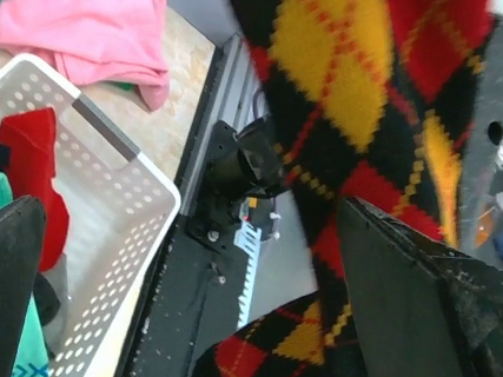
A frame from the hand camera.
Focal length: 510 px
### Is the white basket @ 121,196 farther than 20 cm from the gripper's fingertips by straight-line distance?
Yep

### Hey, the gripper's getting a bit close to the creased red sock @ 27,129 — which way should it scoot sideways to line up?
left

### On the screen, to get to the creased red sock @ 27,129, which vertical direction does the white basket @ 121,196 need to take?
up

